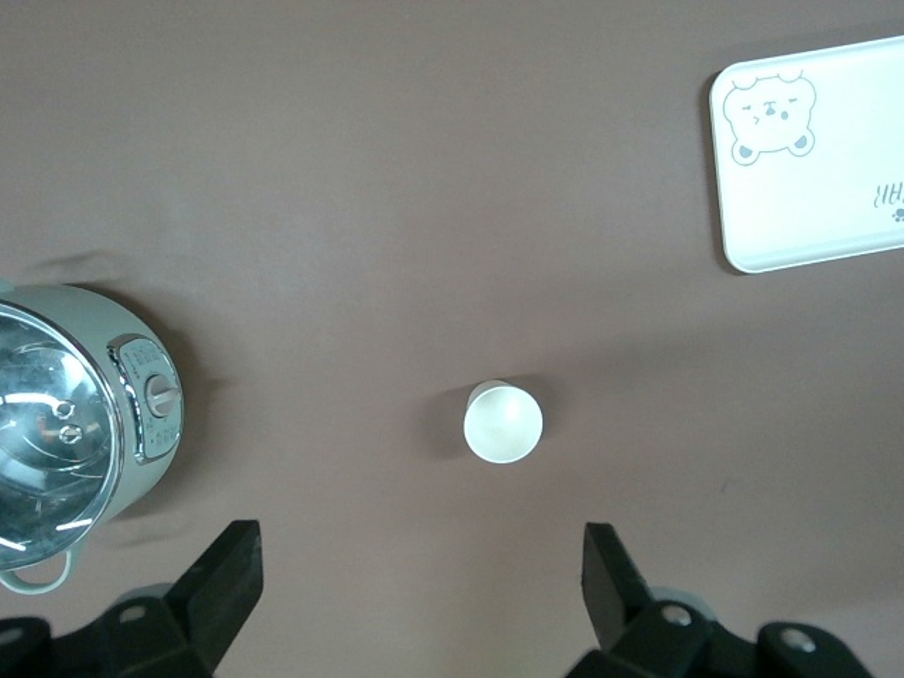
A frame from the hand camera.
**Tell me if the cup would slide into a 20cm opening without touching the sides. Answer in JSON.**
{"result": true}

